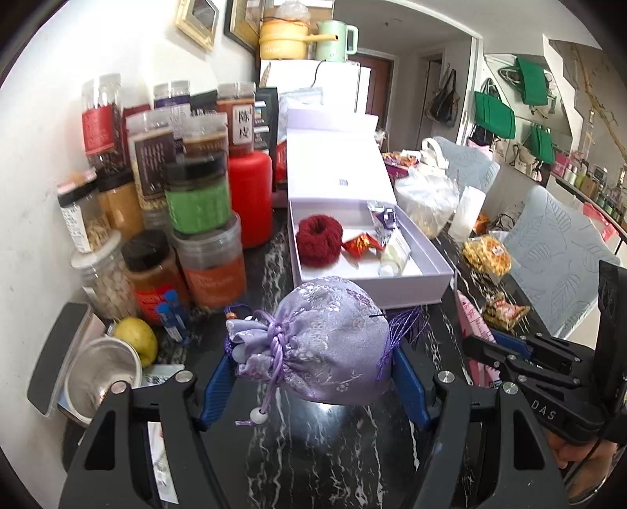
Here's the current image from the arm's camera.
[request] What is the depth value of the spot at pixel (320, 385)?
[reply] 3.3 inches
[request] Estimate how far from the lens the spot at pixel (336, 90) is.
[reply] 35.1 inches
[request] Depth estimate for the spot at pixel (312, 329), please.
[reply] 3.6 inches
